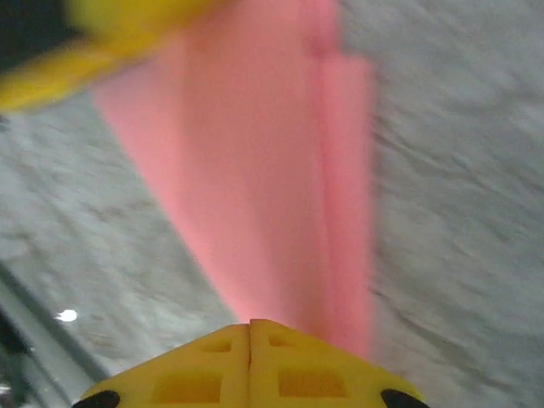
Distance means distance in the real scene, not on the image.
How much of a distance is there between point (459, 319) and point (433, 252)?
0.042 feet

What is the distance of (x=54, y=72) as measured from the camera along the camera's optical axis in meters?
0.082

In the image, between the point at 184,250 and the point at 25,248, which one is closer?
the point at 184,250

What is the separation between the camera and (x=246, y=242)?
11.1cm

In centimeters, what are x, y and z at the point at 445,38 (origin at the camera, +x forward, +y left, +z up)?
(7.1, -2.9, 2.7)

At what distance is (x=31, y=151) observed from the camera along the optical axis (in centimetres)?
18.5

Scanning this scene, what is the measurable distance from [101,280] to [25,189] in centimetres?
7.1

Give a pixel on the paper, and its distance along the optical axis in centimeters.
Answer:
[267,171], 10.1 centimeters

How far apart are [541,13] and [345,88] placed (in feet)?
0.109

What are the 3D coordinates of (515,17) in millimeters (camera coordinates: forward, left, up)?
(64, -36, 28)

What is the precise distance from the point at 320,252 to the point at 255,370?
0.034m

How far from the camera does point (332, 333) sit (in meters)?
0.086

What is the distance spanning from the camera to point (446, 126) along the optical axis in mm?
74

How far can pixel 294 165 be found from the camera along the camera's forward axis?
3.79 inches

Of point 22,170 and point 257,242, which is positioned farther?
point 22,170

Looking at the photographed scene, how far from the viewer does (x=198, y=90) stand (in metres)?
0.109

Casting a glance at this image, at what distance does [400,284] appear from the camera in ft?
0.284

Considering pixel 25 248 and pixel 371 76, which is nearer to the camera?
pixel 371 76
